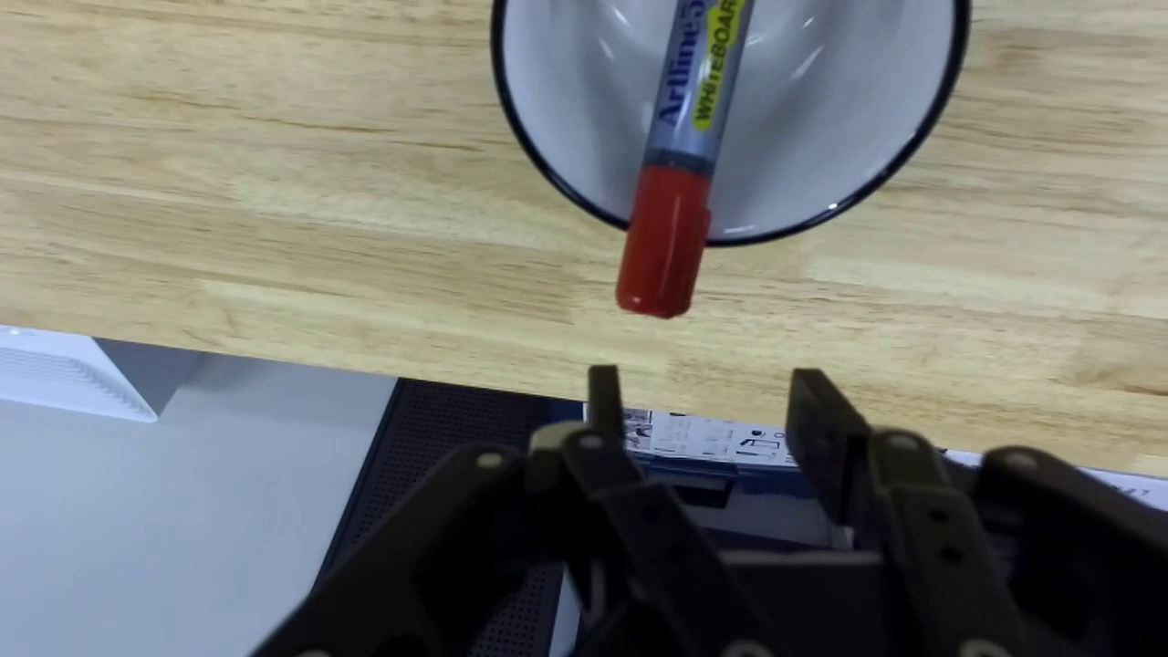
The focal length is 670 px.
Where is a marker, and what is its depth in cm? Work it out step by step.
Location: (662, 199)
Edges: (646, 146), (715, 160)
Size in the image = sqrt((715 - 646)**2 + (160 - 146)**2) = 70 px
Real size ~ 1.7 cm
Distance = focal length * real size / size in the image = 670 * 1.7 / 70 = 16.3 cm
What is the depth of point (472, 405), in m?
1.01
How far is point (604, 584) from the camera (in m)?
0.10
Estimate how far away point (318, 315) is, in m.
0.38
